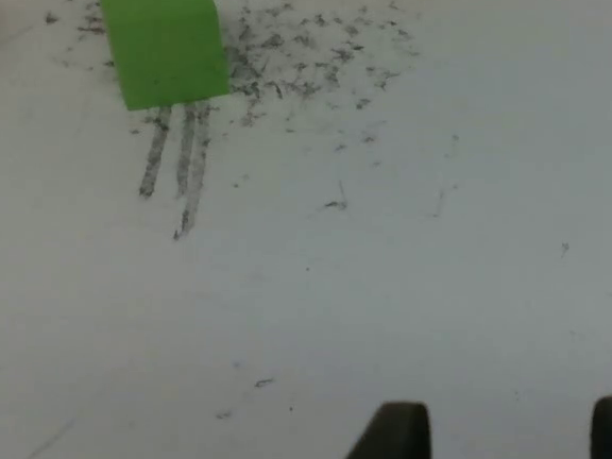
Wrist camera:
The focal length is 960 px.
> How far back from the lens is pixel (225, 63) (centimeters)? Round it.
34 centimeters, roughly.
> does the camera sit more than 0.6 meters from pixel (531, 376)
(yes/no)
no
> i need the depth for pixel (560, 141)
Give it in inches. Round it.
Approximately 13 inches.
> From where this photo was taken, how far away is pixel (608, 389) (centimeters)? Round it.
Approximately 25 centimeters.
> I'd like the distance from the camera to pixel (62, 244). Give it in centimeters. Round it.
It's roughly 30 centimeters from the lens.
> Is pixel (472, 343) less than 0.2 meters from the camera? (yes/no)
no
